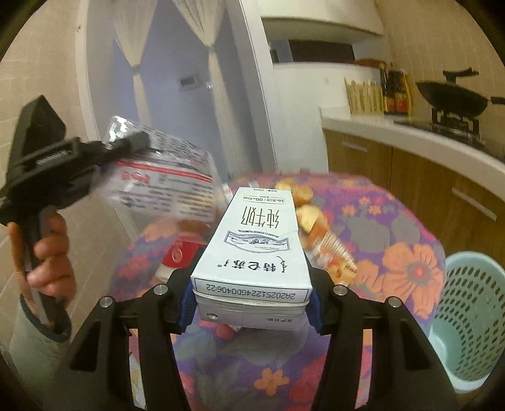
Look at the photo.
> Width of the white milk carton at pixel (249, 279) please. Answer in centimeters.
5.1 centimeters, roughly.
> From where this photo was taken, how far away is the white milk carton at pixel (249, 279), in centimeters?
7.9 centimeters or so.
